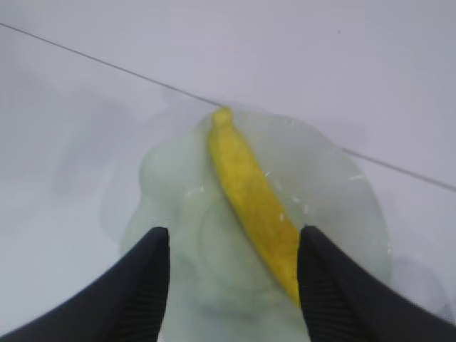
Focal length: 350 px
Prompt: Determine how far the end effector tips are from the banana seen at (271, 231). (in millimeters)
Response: The banana seen at (271, 231) lies roughly 178 mm from the fingertips.

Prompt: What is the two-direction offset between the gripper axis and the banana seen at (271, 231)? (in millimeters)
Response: In gripper coordinates, pointing the fingers straight at the banana seen at (271, 231) calls for a shift of 33 mm to the right and 89 mm down.

